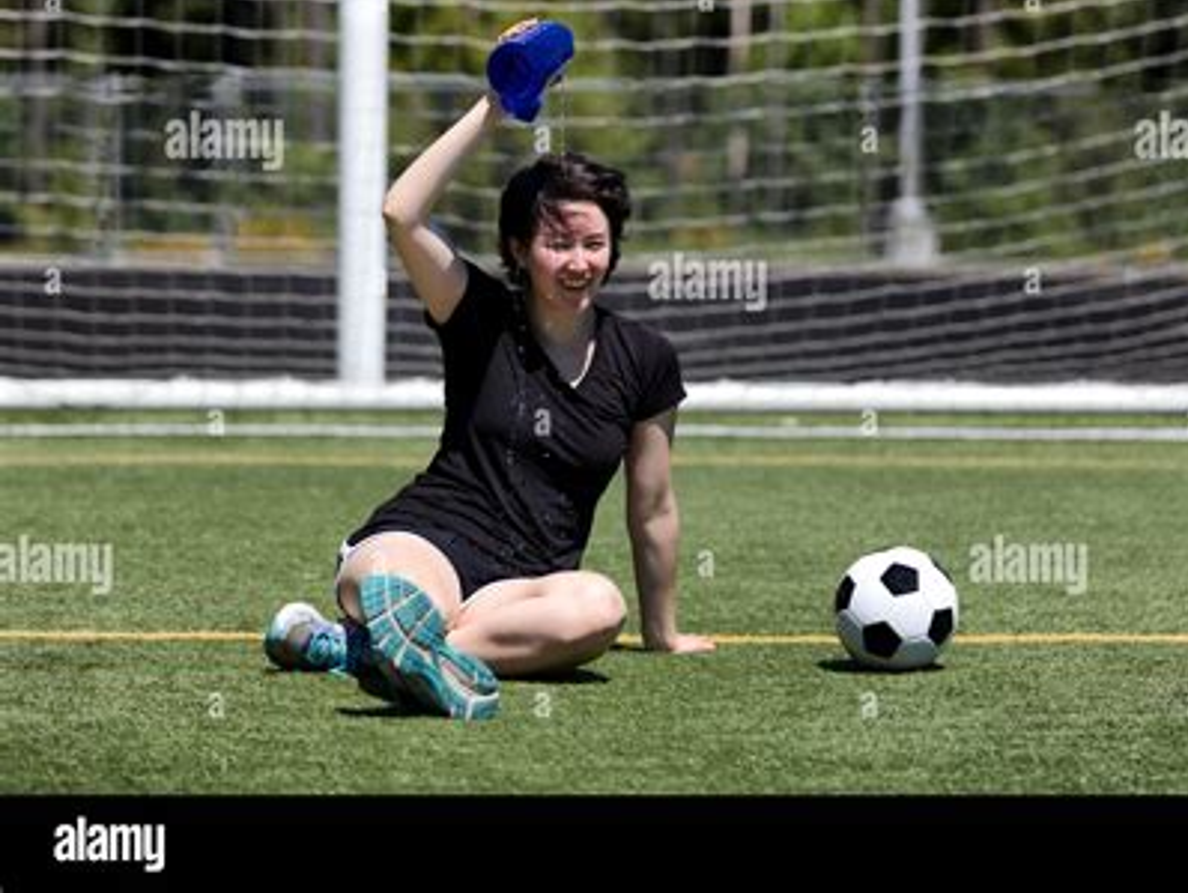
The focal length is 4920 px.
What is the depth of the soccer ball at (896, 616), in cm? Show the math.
Endpoints: (833, 608), (959, 608)
Actual span ~ 29.1 cm
Apparent span = 959 - 833 = 126 px
Distance from the camera = focal length * actual span / apparent span = 4920 * 29.1 / 126 = 1136.3 cm
